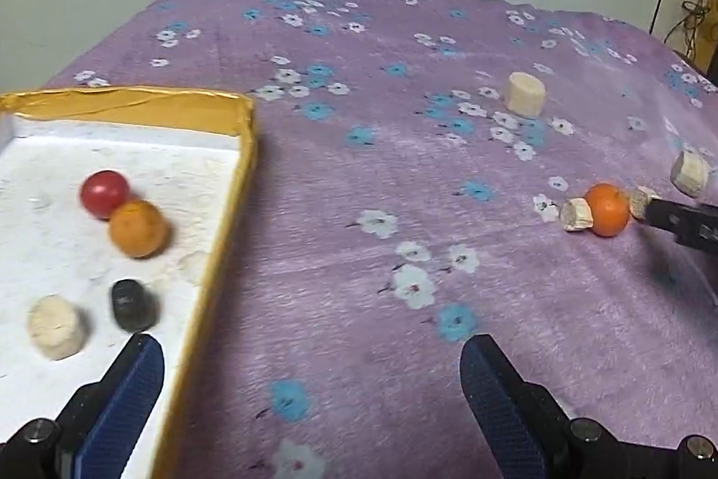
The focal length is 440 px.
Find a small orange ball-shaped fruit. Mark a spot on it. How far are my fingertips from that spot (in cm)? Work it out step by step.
Where the fingertips would meet: at (311, 334), depth ≈ 13.1 cm
Small orange ball-shaped fruit: at (138, 230), depth ≈ 21.5 cm
Ahead = object depth - fingertip depth = 21.5 - 13.1 = 8.4 cm
Right of the fingertips ≈ -8.8 cm
Down from the fingertips ≈ -2.9 cm
Straight-line distance = sqrt(ahead^2 + right^2 + down^2) = sqrt(8.4^2 + (-8.8)^2 + (-2.9)^2) = 12.5 cm
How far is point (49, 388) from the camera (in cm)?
16.9
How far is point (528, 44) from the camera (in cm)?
46.5
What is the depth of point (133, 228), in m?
0.214
